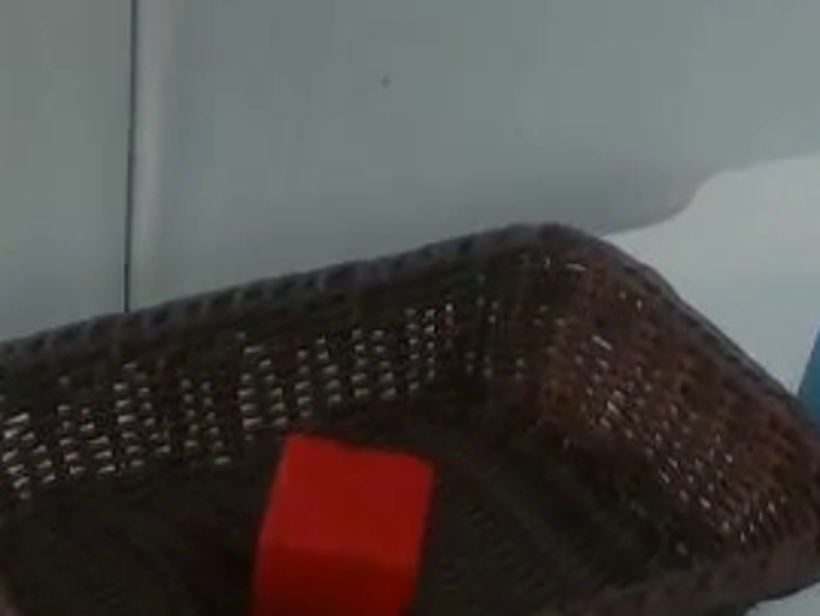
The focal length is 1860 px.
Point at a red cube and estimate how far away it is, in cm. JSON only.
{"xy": [344, 526], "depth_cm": 56.9}
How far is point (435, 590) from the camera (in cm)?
62.3
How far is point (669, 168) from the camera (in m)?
0.854
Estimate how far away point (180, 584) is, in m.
0.620
